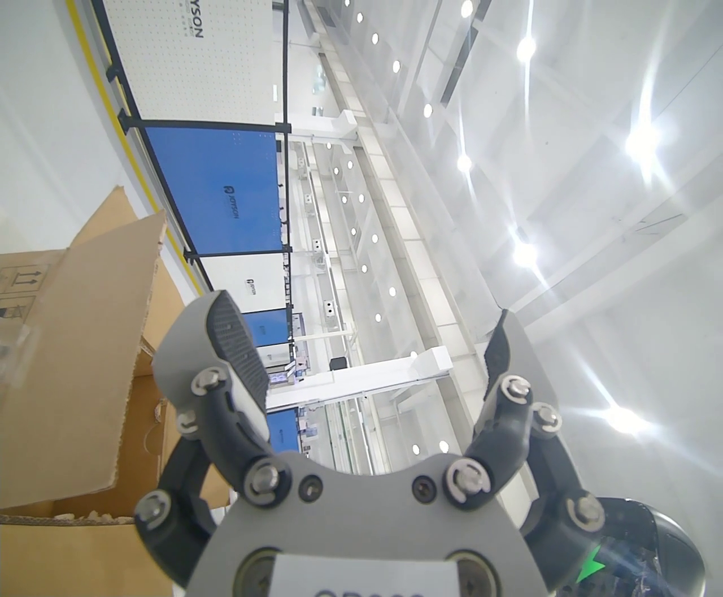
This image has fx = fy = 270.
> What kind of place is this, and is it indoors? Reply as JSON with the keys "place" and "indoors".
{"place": "large bright hall or workspace", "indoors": true}
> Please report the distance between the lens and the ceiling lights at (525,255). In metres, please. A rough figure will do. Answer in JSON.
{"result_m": 4.5}
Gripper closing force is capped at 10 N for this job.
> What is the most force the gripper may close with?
10 N
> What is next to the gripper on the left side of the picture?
an open cardboard box
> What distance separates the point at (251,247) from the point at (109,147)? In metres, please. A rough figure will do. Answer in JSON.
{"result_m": 1.5}
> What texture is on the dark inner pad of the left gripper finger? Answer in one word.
ridged
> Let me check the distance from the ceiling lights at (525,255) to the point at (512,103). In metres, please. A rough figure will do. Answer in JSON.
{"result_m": 2.5}
